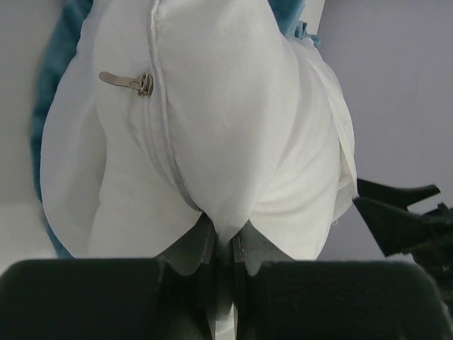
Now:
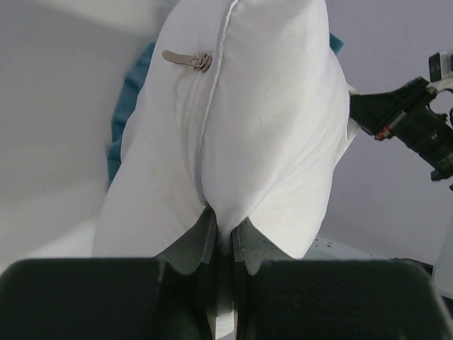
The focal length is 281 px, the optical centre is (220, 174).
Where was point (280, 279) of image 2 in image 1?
on the gripper
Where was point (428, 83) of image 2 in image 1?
moved
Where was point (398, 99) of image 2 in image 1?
moved
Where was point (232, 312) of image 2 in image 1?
moved
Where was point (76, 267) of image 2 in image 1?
on the gripper
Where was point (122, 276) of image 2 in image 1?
on the gripper
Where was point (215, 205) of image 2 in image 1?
moved
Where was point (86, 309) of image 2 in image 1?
on the gripper
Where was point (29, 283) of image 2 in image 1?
on the gripper
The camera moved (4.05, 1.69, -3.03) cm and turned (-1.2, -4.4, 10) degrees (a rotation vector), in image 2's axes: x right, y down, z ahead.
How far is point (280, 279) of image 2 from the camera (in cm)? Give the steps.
Same point in image 1: it moves with the camera, so can't triangulate
Estimated depth ≈ 3.3 cm
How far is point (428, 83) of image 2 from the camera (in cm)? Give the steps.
Same point in image 1: it moved, so can't triangulate
Estimated depth ≈ 39.1 cm
